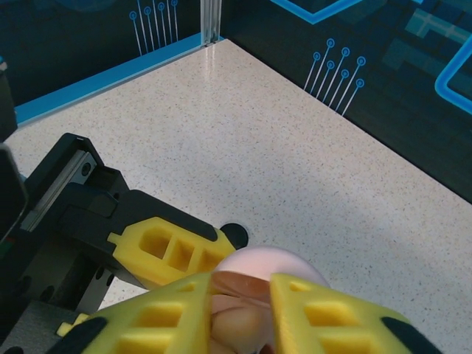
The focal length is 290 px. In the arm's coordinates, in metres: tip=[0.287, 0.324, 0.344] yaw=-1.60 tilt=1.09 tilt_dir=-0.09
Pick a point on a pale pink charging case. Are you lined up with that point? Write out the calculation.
Pale pink charging case: pixel (269, 267)
Spot straight below the gripper: (239, 292)
Error right in the image ≈ 0.009 m
Error up in the image ≈ 0.005 m
Image right, in the arm's axes = (cos(yaw), sin(yaw)) = (cos(-1.60), sin(-1.60)) = (-0.029, -1.000)
Image up, in the arm's axes = (-sin(yaw), cos(yaw)) = (1.000, -0.029)
Move = error right × image right + error up × image up = 0.009 × (-0.029, -1.000) + 0.005 × (1.000, -0.029) = (0.005, -0.009) m
New position = tip + move = (0.287, 0.324) + (0.005, -0.009) = (0.292, 0.315) m
Length of the move = √(0.005² + (-0.009)²) = 0.010 m
Lined up (within 0.02 m)? 0.010 < 0.02, so yes
